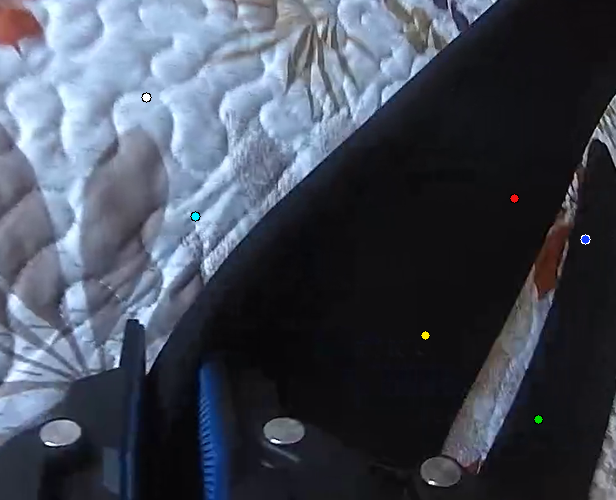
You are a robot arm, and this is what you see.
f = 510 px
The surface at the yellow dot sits 19 centimeters from the camera.
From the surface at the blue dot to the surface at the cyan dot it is 25 centimeters.
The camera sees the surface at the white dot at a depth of 17 centimeters.
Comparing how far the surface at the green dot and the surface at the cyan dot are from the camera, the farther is the surface at the green dot.
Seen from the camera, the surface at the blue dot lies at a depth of 29 centimeters.
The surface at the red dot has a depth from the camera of 22 centimeters.
